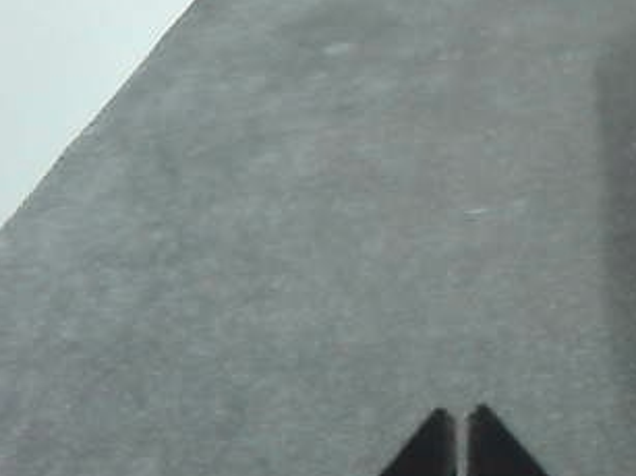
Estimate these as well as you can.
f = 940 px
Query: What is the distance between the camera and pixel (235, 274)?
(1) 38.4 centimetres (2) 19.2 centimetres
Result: 1
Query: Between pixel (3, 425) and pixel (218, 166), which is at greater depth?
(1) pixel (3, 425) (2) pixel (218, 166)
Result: 2
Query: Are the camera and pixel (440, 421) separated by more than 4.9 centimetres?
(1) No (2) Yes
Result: 2
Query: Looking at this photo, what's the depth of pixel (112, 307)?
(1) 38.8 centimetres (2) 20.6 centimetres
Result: 1
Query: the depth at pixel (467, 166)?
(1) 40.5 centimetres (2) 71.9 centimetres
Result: 1
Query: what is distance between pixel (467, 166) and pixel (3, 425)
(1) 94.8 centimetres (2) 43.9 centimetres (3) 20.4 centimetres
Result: 3
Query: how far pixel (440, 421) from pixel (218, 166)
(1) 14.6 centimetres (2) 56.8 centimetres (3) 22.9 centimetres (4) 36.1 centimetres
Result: 4
